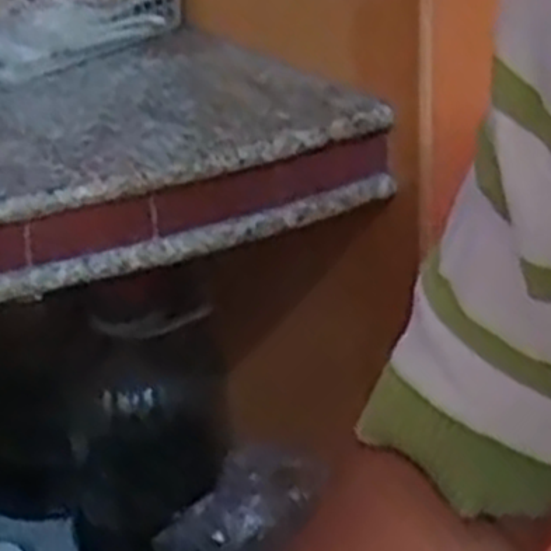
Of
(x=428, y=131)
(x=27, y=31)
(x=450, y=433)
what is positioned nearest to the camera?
(x=450, y=433)

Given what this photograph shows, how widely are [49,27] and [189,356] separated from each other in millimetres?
328

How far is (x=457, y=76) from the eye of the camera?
0.67 m

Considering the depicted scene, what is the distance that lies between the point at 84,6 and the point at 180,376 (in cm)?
34.2

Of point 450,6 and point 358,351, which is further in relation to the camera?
point 358,351

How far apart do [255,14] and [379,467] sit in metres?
0.50

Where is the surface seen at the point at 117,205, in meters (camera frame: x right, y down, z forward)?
(-0.091, -0.040, 0.632)

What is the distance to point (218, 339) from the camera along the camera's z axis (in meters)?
0.97

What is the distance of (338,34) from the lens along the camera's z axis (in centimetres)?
73.9

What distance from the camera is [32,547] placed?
1.12 meters

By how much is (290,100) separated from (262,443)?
12.86 inches

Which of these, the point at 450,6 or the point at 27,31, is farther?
the point at 27,31

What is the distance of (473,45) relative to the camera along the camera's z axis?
0.67 m

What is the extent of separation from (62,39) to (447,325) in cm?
53.0

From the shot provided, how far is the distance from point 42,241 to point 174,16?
0.32 meters

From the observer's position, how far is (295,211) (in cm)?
68.9

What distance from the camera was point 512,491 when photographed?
1.192 ft

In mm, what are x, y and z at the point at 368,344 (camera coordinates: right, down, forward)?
(69, 52, 853)

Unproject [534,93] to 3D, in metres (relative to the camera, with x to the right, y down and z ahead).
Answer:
(0.067, -0.047, 0.292)

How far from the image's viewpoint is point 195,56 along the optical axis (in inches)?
32.19

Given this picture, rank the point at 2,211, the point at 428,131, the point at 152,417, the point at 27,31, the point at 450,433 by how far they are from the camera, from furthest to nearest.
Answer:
1. the point at 152,417
2. the point at 27,31
3. the point at 428,131
4. the point at 2,211
5. the point at 450,433

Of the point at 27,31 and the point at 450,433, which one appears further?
the point at 27,31

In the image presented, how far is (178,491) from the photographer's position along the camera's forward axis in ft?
3.36
